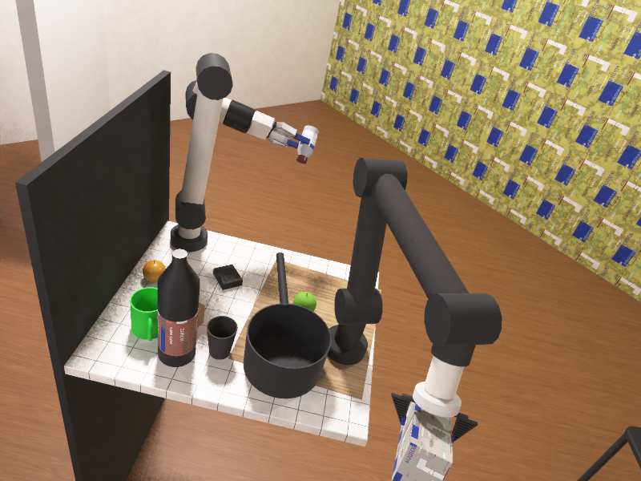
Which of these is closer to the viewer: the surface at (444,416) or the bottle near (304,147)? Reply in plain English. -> The surface at (444,416), I think.
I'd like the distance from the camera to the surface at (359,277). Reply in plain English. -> Close to 3.8 feet.
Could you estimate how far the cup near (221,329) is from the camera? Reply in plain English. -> Depth: 4.0 feet.
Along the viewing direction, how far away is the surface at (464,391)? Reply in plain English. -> The camera is 8.2 feet from the surface at (464,391).
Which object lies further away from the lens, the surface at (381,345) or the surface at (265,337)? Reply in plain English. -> The surface at (381,345) is deeper.
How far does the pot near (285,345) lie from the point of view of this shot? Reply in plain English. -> The depth is 4.2 feet.
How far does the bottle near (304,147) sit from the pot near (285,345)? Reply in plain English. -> Best guess: 1.8 feet.
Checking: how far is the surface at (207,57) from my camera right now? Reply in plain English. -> Close to 4.0 feet.
